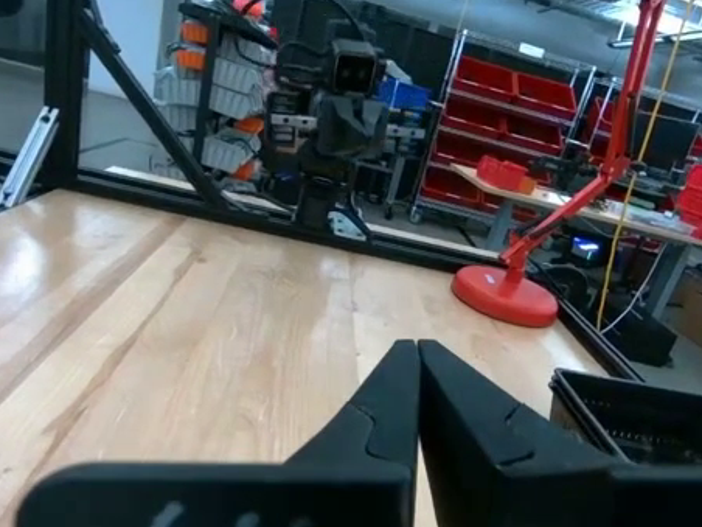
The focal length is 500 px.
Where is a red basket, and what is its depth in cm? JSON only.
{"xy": [485, 78], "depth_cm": 437.2}
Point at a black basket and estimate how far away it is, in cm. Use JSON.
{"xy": [651, 425], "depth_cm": 41.4}
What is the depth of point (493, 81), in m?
4.375
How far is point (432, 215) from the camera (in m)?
4.902
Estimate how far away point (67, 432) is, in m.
0.300
